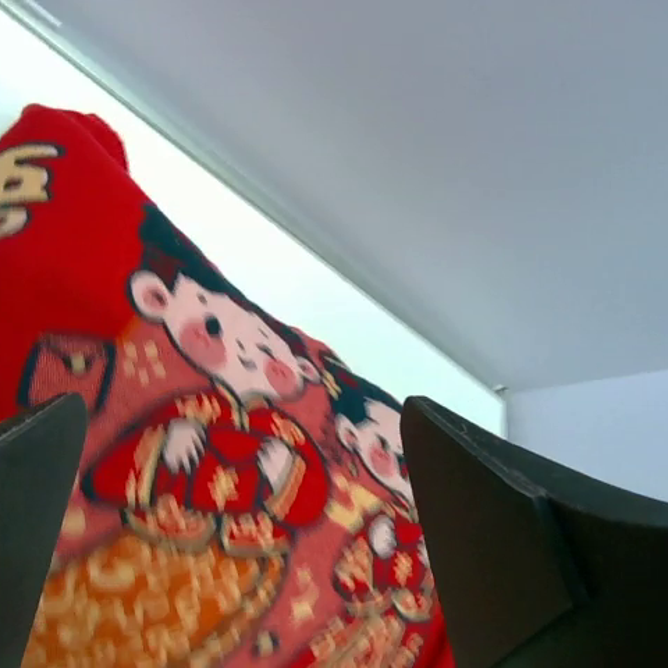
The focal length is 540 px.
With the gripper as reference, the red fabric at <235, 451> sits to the left.
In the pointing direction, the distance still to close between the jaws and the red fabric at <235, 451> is 0.064 m.
